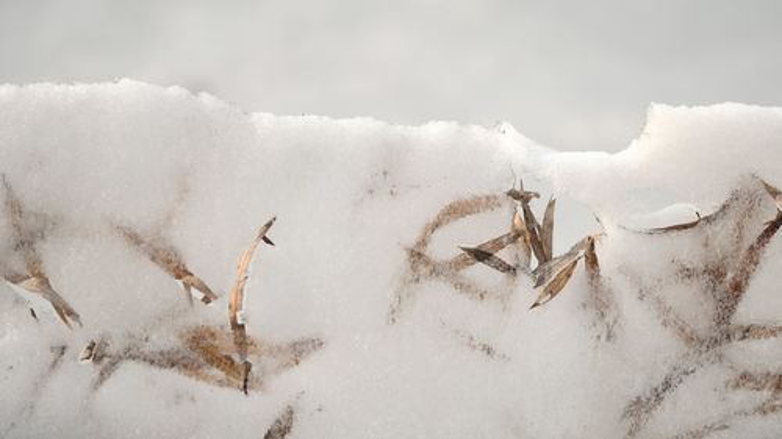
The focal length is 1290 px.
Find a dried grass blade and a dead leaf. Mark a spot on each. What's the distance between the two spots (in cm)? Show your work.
Dried grass blade: pixel (240, 300), depth ≈ 65.2 cm
Dead leaf: pixel (556, 285), depth ≈ 67.0 cm
Gap in the image plane ≈ 16.2 cm
Depth gap = 67.0 − 65.2 = 1.8 cm
Total distance = √(gap in the image plane² + depth gap²) = √(16.2² + 1.8²) = 16.3 cm
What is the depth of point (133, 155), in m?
0.656
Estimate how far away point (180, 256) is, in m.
0.657
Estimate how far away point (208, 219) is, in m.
0.656
